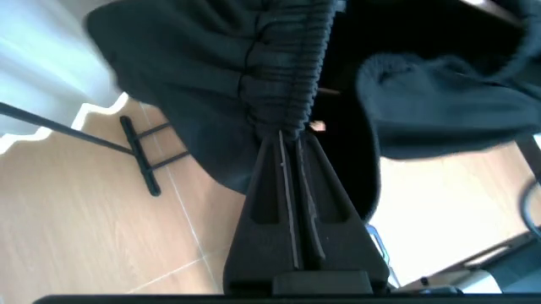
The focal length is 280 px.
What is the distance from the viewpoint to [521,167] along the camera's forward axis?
1.38m

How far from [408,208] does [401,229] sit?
0.350 ft

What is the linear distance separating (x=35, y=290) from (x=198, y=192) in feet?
2.68

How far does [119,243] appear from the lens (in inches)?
49.79

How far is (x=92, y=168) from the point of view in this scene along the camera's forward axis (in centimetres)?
133.5

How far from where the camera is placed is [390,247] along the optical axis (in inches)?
49.41

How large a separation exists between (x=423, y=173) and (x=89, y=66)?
1.53 m

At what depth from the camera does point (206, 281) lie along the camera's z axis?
4.043 ft

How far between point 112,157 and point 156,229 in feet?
1.38

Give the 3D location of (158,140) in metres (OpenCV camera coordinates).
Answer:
(-0.546, -0.064, 1.368)

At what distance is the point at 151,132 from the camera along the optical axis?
1.37 m

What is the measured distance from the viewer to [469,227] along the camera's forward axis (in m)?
1.30

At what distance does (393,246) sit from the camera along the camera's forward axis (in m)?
1.26

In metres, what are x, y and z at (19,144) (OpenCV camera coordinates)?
(-1.227, -0.042, 1.339)

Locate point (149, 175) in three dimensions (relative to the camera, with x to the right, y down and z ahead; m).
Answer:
(-0.567, 0.105, 1.309)

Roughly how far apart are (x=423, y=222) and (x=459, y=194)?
238mm

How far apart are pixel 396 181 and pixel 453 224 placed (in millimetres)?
331

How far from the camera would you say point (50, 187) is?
130.5cm
